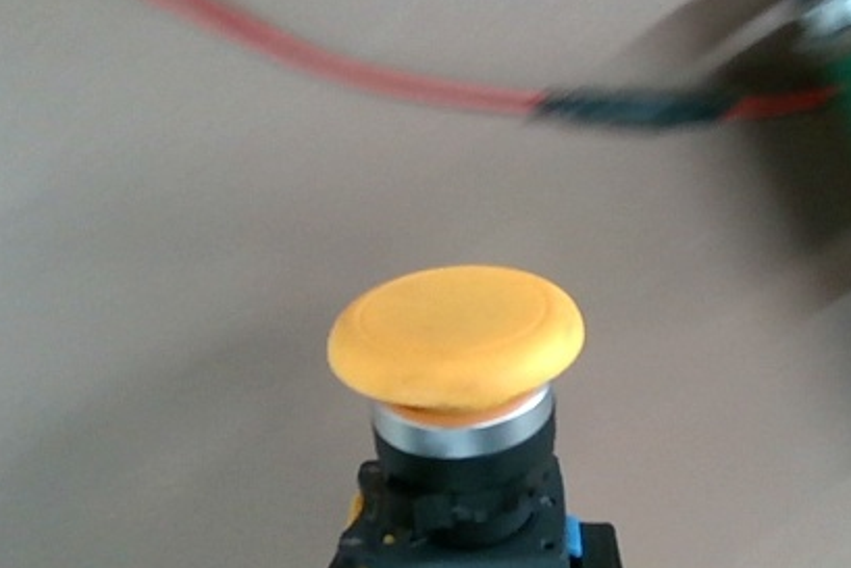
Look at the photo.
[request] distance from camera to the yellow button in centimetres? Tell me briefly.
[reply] Somewhere near 12.3 cm.
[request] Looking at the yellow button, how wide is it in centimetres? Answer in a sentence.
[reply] I'd put it at 3.9 cm.
